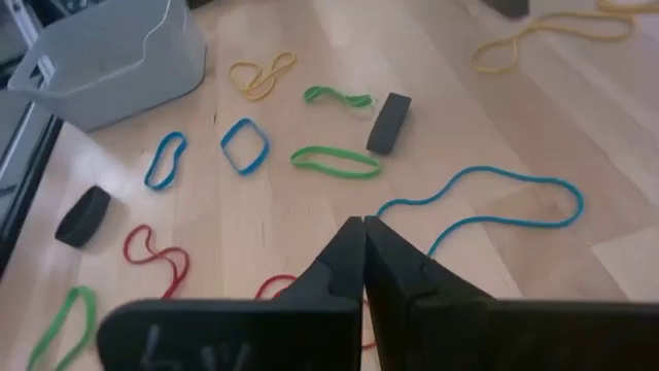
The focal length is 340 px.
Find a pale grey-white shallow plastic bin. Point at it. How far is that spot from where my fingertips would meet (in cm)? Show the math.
Where the fingertips would meet: pixel (360, 241), depth: about 10.9 cm
Pale grey-white shallow plastic bin: pixel (122, 51), depth: about 46.8 cm
Forward = object depth - fingertip depth = 46.8 - 10.9 = 35.9 cm
Right of the fingertips: about -30.0 cm
Down from the fingertips: about -20.6 cm
Total distance = sqrt(forward^2 + right^2 + down^2) = sqrt(35.9^2 + (-30.0)^2 + (-20.6)^2) = 51.1 cm
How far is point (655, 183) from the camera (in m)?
0.205
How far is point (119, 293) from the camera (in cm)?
27.0
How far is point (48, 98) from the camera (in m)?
0.369
